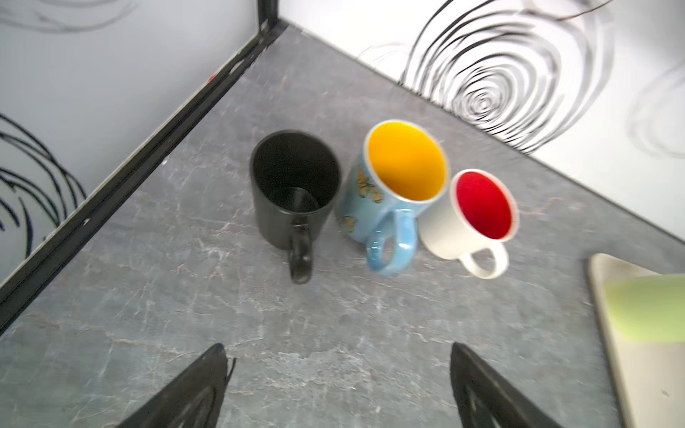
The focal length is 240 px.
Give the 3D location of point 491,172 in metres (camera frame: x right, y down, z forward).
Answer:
(0.266, -0.072, 0.420)

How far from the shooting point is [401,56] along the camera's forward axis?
1.481ft

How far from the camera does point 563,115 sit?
0.429 meters

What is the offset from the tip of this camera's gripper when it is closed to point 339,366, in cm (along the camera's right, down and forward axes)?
(-0.1, 9.4, 15.0)

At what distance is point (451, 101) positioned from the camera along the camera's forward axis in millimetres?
477

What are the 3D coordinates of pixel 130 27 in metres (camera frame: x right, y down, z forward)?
(-0.224, -0.189, 0.254)

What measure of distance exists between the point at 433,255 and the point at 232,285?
250 millimetres

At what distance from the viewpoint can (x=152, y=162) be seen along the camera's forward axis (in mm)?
287

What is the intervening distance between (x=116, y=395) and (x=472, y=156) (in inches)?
21.01

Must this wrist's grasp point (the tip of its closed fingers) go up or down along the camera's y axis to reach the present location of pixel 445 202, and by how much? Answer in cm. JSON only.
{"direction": "up", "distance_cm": 6.5}

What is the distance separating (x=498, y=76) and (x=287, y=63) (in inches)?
14.54

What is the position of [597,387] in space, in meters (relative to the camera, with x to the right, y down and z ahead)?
(0.332, 0.206, 0.307)

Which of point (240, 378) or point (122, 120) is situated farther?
point (122, 120)

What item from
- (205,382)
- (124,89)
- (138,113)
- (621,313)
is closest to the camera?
(205,382)

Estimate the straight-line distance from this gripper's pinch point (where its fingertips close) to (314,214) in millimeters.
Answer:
118

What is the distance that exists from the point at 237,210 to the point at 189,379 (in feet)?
0.751

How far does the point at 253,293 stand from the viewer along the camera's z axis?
0.252 m

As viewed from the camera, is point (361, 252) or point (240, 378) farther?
point (361, 252)

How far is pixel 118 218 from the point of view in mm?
248

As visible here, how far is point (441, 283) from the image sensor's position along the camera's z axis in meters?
0.311

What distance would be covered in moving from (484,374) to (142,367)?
0.266m

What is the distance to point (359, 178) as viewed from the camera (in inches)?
8.80

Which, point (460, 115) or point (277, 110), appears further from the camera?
point (460, 115)

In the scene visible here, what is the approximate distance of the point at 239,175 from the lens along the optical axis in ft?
0.986

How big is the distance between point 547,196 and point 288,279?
1.559ft

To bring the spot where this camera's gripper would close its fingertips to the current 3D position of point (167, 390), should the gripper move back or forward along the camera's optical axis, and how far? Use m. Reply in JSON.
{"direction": "back", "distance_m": 0.027}

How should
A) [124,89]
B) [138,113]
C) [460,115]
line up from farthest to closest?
[460,115] → [138,113] → [124,89]
